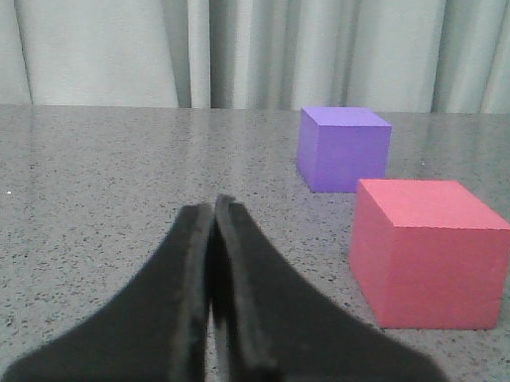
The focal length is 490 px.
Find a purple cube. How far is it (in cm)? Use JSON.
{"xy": [343, 147], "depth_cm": 40.1}
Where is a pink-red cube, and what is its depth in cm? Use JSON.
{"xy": [430, 253], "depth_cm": 24.1}
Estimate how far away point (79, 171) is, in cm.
44.4
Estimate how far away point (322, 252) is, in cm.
32.1
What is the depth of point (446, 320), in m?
0.251
